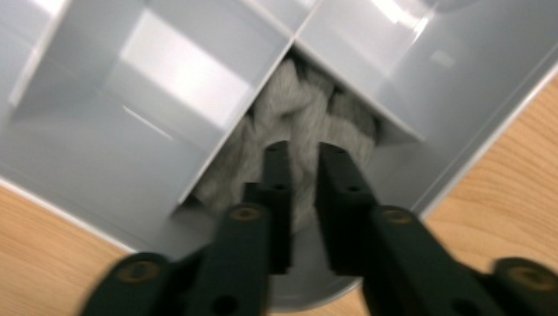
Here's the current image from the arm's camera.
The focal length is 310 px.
Prompt: If you stretched a string from the tray @ <471, 73> straight to the spot at pixel <331, 297>, how long would it be?
Response: 9.3 centimetres

Prompt: Which lies at the greater depth: the spot at pixel <226, 9> or the tray @ <471, 73>?
Response: the spot at pixel <226, 9>

Prompt: What's the length of the vector from the spot at pixel <226, 9> to the spot at pixel <423, 214>?
Response: 12.2 centimetres

Prompt: Next: the spot at pixel <387, 141> or the spot at pixel <110, 190>, which is closer to the camera?
Response: the spot at pixel <110, 190>

Prompt: What's the as-the-crow-flies distance from the spot at pixel <307, 35> to the spot at pixel <387, 141>?
Response: 6.6 centimetres

